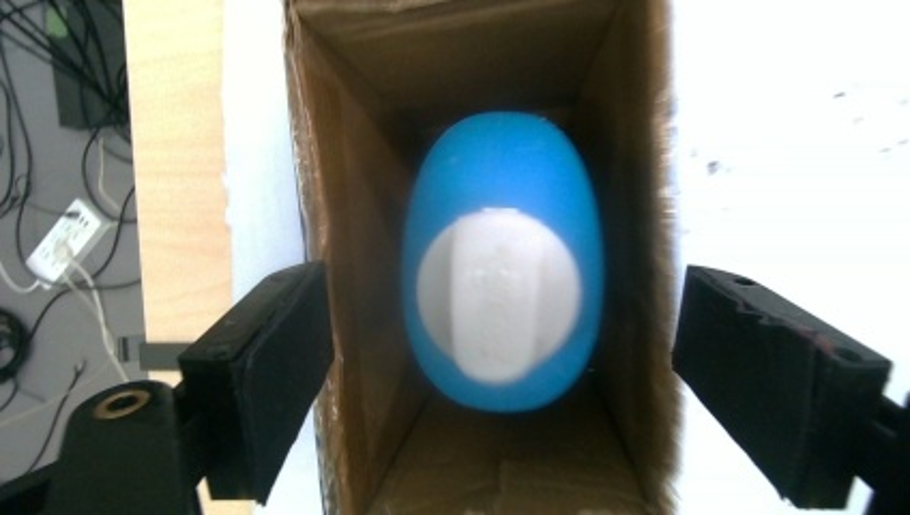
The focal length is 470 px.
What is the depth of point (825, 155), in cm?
25.9
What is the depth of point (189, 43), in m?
0.328
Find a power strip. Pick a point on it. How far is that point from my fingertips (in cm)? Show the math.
Where the fingertips would meet: at (495, 288), depth ≈ 11.4 cm
Power strip: at (78, 230), depth ≈ 108.0 cm
Forward = object depth − fingertip depth = 108.0 − 11.4 = 96.6 cm
Right of the fingertips ≈ -89.2 cm
Down from the fingertips ≈ -7.2 cm
Total distance = √(forward² + right² + down²) = √(96.6² + (-89.2)² + (-7.2)²) = 131.7 cm
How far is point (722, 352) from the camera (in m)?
0.082
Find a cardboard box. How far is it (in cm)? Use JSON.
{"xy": [402, 65], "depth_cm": 16.8}
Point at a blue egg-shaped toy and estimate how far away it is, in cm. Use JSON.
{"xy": [468, 299], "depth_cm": 10.8}
